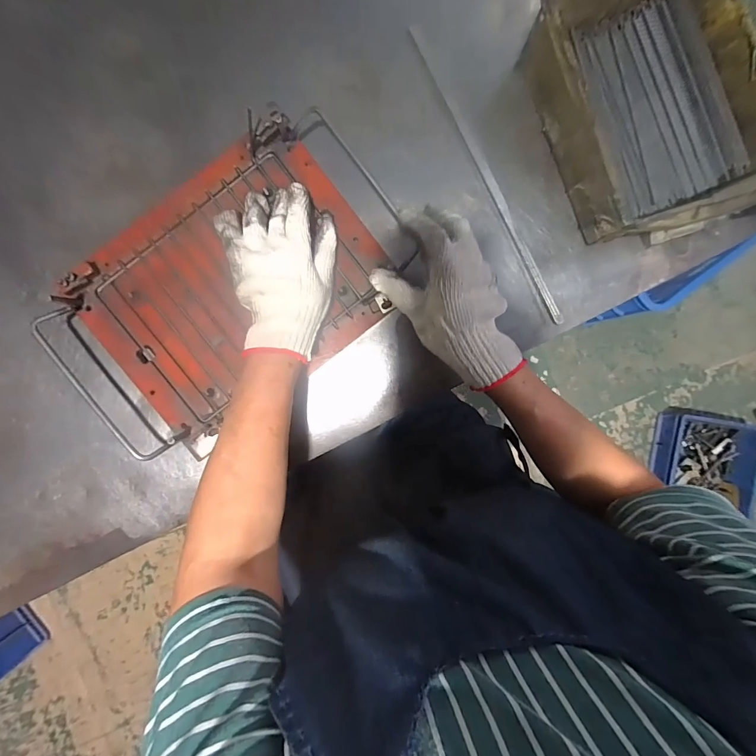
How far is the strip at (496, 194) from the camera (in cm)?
42.2
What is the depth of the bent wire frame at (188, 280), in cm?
40.1
